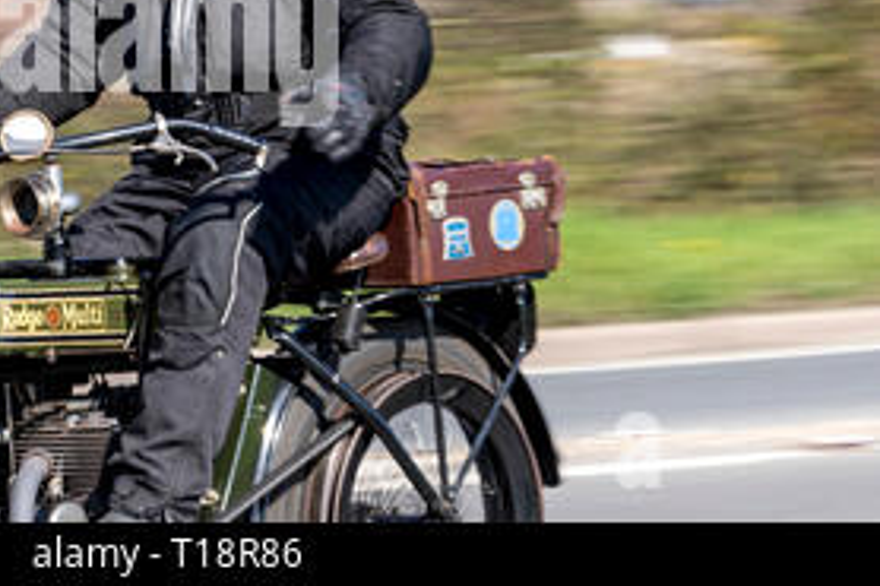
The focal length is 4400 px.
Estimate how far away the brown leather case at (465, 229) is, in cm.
860.2
